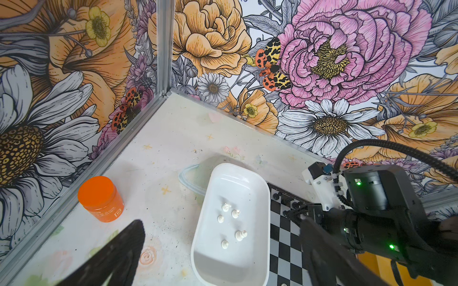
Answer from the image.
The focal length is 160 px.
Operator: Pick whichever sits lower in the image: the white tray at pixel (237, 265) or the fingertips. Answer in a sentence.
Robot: In the image, the white tray at pixel (237, 265) appears lower than the fingertips.
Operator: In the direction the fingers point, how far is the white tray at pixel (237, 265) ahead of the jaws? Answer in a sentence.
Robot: The forward offset of the white tray at pixel (237, 265) from the gripper's fingertips along the gripper's pointing direction is 6 in.
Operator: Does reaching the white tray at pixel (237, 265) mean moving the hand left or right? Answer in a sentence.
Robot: From the hand's current position, the white tray at pixel (237, 265) is to the right.
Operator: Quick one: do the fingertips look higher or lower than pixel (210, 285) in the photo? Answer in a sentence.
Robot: In the photo, the fingertips appear higher than pixel (210, 285).
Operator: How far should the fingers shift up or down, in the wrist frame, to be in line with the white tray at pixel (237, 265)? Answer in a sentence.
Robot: In the wrist camera image, the vertical offset of the white tray at pixel (237, 265) from the gripper's pointing line is 13 in down.
